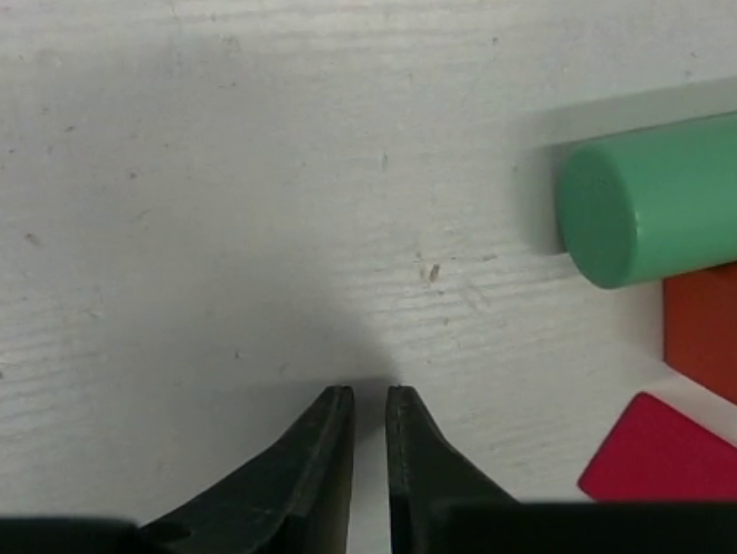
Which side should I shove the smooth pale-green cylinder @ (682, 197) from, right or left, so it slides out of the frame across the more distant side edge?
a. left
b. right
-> b
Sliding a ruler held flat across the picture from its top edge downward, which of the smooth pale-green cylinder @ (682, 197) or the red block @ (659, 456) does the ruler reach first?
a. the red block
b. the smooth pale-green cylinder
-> b
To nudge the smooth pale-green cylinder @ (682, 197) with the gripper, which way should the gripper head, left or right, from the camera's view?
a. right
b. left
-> a
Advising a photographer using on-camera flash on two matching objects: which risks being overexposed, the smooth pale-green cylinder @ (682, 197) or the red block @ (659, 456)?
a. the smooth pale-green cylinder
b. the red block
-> a
